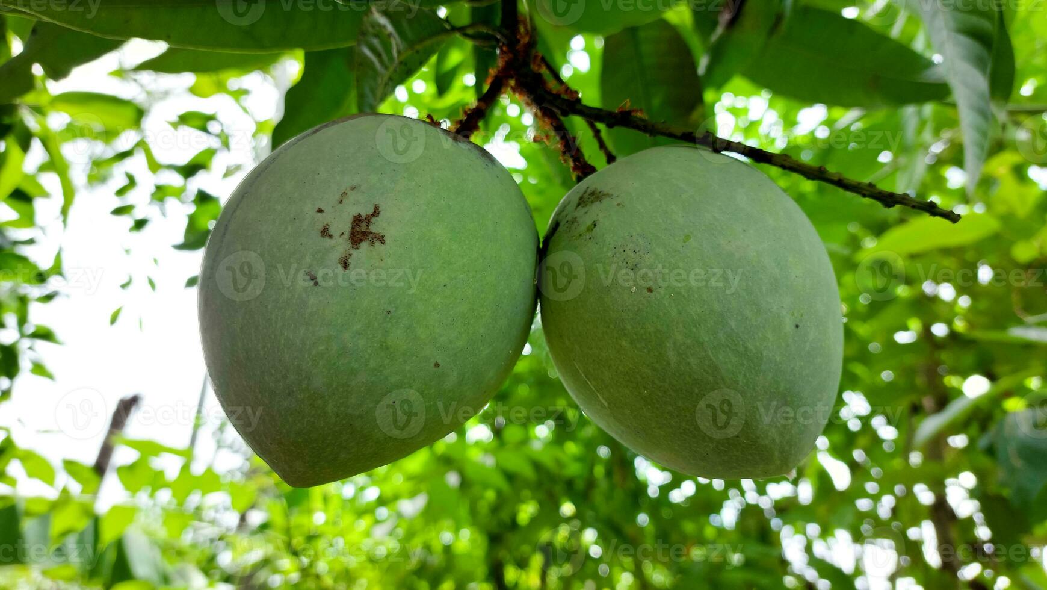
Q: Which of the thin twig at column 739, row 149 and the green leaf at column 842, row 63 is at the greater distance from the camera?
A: green leaf
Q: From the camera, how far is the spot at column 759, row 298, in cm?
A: 22.6
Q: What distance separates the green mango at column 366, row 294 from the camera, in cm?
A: 20.8
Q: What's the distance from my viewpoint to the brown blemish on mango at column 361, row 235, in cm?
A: 21.1
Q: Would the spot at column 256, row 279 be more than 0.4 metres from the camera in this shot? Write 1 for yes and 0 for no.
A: 0
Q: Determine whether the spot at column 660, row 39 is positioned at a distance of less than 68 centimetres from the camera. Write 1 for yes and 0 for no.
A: 1
